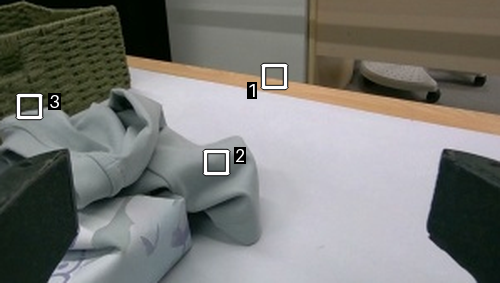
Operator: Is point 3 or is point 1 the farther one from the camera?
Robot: Point 1.
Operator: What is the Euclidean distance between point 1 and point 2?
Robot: 55.4 inches.
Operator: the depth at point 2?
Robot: 9.7 inches.
